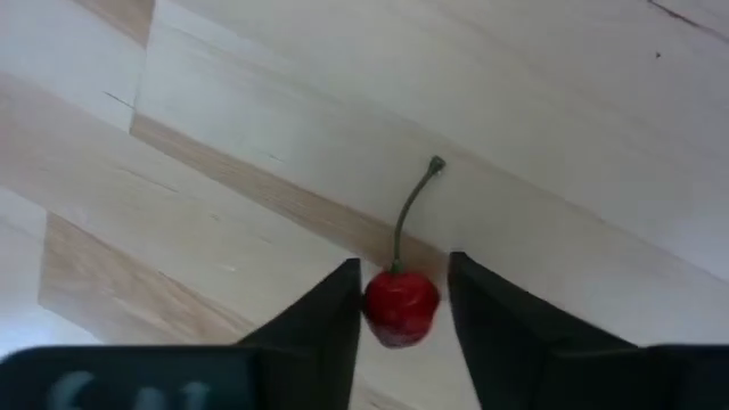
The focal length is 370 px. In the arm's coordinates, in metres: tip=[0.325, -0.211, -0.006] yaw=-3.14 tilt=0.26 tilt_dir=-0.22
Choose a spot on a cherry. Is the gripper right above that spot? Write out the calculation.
Cherry: pixel (400, 308)
Where the gripper would land: (402, 272)
Error right in the image ≈ 0.002 m
Error up in the image ≈ -0.001 m
Image right, in the arm's axes = (cos(yaw), sin(yaw)) = (cos(-3.14), sin(-3.14)) = (-1.000, -0.002)
Image up, in the arm's axes = (-sin(yaw), cos(yaw)) = (0.002, -1.000)
Move = error right × image right + error up × image up = 0.002 × (-1.000, -0.002) + (-0.001) × (0.002, -1.000) = (-0.002, 0.001) m
New position = tip + move = (0.325, -0.211) + (-0.002, 0.001) = (0.323, -0.210) m
Distance to move = √((-0.002)² + 0.001²) = 0.002 m
Lined up (within 0.02 m)? 0.002 < 0.02, so yes
